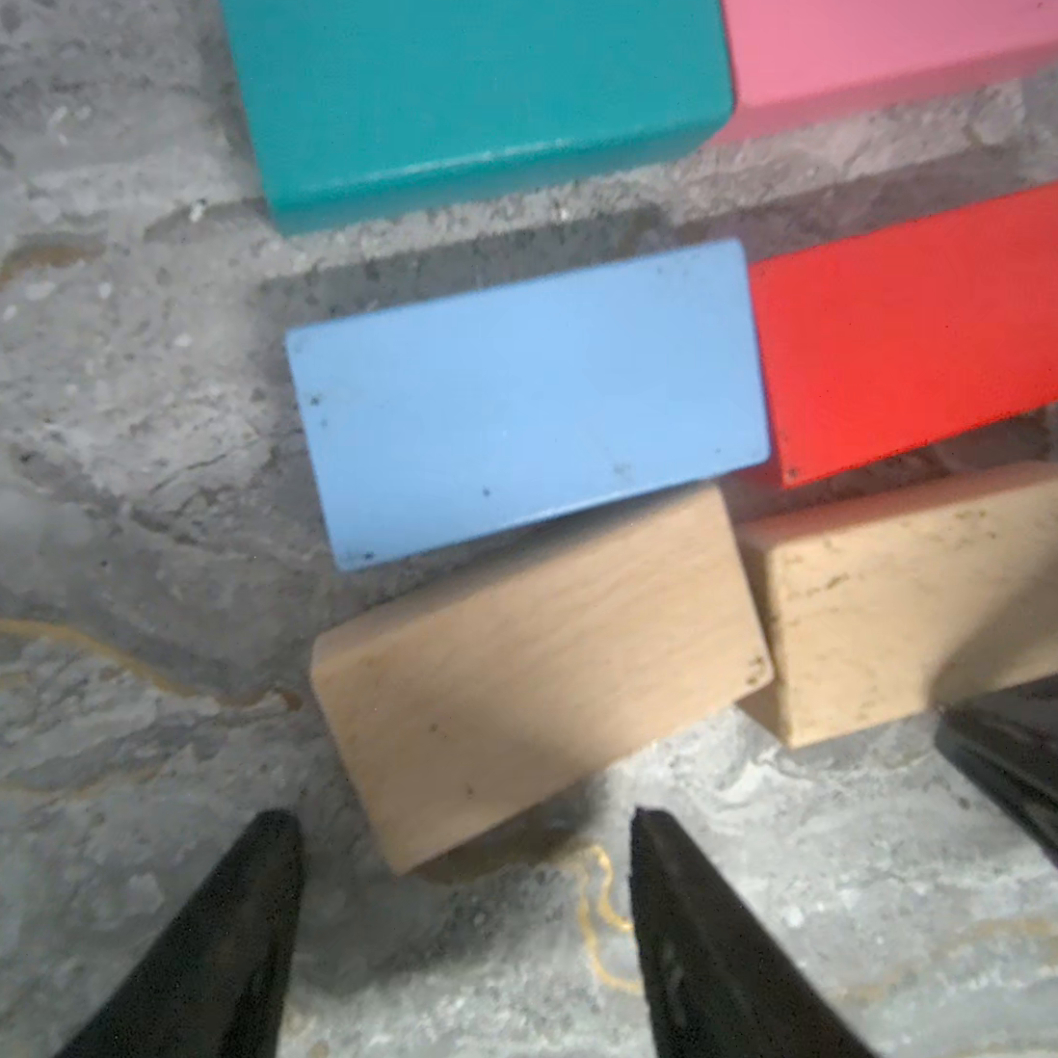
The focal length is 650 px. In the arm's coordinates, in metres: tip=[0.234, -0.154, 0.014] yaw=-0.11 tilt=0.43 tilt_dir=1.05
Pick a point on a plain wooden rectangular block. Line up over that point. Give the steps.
Plain wooden rectangular block: at (511, 677)
Where the gripper would land: (461, 823)
Gap right in the image ≈ 0.004 m
Gap up in the image ≈ 0.028 m
Image right, in the arm's axes = (cos(yaw), sin(yaw)) = (cos(-0.11), sin(-0.11)) = (0.994, -0.110)
Image up, in the arm's axes = (-sin(yaw), cos(yaw)) = (0.110, 0.994)
Move = gap right * image right + gap up * image up = 0.004 * (0.994, -0.110) + 0.028 * (0.110, 0.994) = (0.007, 0.027) m
Target = tip + move = (0.234, -0.154) + (0.007, 0.027) = (0.241, -0.127) m
Distance to move = sqrt(0.007^2 + 0.027^2) = 0.028 m
Already lined up (within 0.02 m)? 0.028 >= 0.02, so no
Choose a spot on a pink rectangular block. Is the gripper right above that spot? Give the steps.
Pink rectangular block: at (863, 23)
Where the gripper would land: (461, 823)
Gap right in the image ≈ 0.051 m
Gap up in the image ≈ 0.107 m
Image right, in the arm's axes = (cos(yaw), sin(yaw)) = (cos(-0.11), sin(-0.11)) = (0.994, -0.110)
Image up, in the arm's axes = (-sin(yaw), cos(yaw)) = (0.110, 0.994)
Move = gap right * image right + gap up * image up = 0.051 * (0.994, -0.110) + 0.107 * (0.110, 0.994) = (0.062, 0.101) m
Target = tip + move = (0.234, -0.154) + (0.062, 0.101) = (0.296, -0.053) m
Distance to move = sqrt(0.062^2 + 0.101^2) = 0.119 m
Lined up (within 0.02 m)? 0.119 >= 0.02, so no
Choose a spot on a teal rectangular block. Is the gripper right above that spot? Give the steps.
Teal rectangular block: at (446, 71)
Where the gripper would land: (461, 823)
Gap right in the image ≈ -0.005 m
Gap up in the image ≈ 0.097 m
Image right, in the arm's axes = (cos(yaw), sin(yaw)) = (cos(-0.11), sin(-0.11)) = (0.994, -0.110)
Image up, in the arm's axes = (-sin(yaw), cos(yaw)) = (0.110, 0.994)
Move = gap right * image right + gap up * image up = -0.005 * (0.994, -0.110) + 0.097 * (0.110, 0.994) = (0.006, 0.097) m
Target = tip + move = (0.234, -0.154) + (0.006, 0.097) = (0.240, -0.057) m
Distance to move = sqrt(0.006^2 + 0.097^2) = 0.097 m
Lined up (within 0.02 m)? 0.097 >= 0.02, so no
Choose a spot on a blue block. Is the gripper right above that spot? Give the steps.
Blue block: at (497, 409)
Where the gripper would land: (461, 823)
Gap right in the image ≈ 0.001 m
Gap up in the image ≈ 0.061 m
Image right, in the arm's axes = (cos(yaw), sin(yaw)) = (cos(-0.11), sin(-0.11)) = (0.994, -0.110)
Image up, in the arm's axes = (-sin(yaw), cos(yaw)) = (0.110, 0.994)
Move = gap right * image right + gap up * image up = 0.001 * (0.994, -0.110) + 0.061 * (0.110, 0.994) = (0.008, 0.061) m
Target = tip + move = (0.234, -0.154) + (0.008, 0.061) = (0.242, -0.093) m
Distance to move = sqrt(0.008^2 + 0.061^2) = 0.062 m
Lined up (within 0.02 m)? 0.062 >= 0.02, so no
